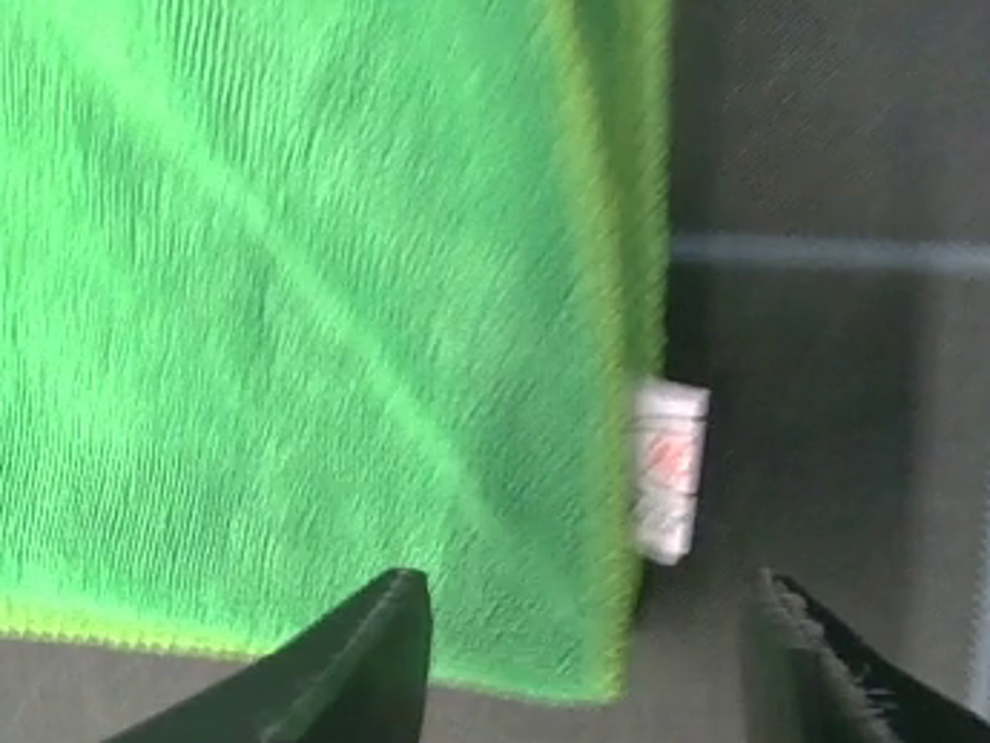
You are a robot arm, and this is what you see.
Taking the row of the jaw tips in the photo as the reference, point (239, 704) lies below it.
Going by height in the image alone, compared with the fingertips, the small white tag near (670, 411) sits higher.
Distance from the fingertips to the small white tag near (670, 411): 2.9 centimetres.
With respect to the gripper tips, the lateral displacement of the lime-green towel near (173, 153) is 6.1 centimetres left.
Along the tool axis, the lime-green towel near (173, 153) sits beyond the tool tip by 6.0 centimetres.
